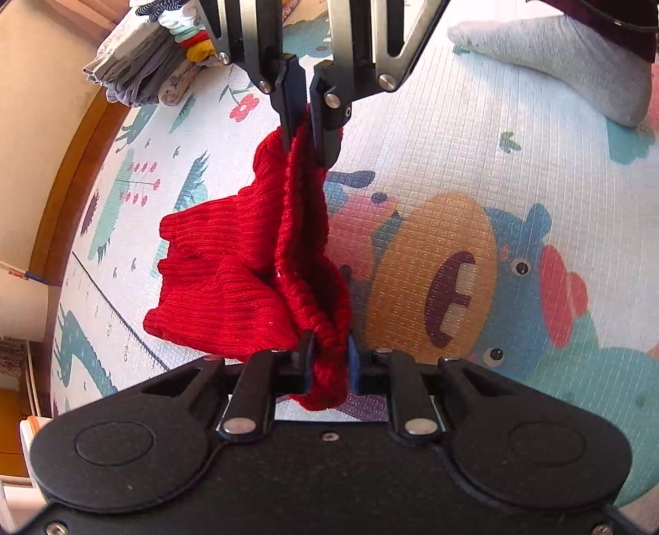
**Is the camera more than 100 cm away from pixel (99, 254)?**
no

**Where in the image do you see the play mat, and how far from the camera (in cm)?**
(433, 157), 26.3 cm

